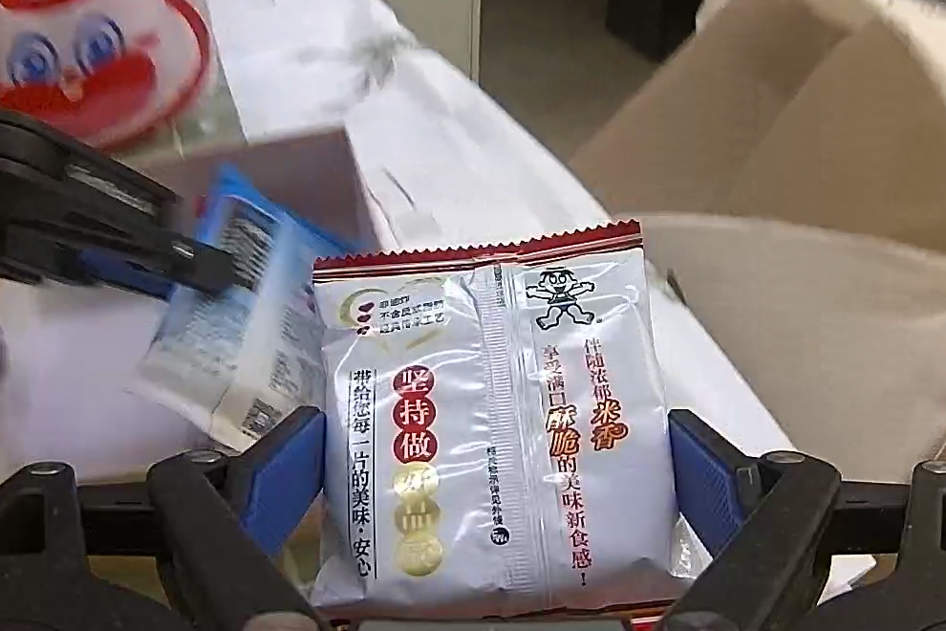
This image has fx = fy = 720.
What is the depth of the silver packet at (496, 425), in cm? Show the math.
Real size ≈ 6.4 cm
Opposite edges: (326, 442), (666, 409)
Size in pixels = √((666 - 326)² + (442 - 409)²) = 342 px
Distance = focal length × real size / size in pixels = 720 × 6.4 / 342 = 13.5 cm
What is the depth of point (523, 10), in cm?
251.8
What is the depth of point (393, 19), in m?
0.60
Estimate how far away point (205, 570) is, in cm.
6.3
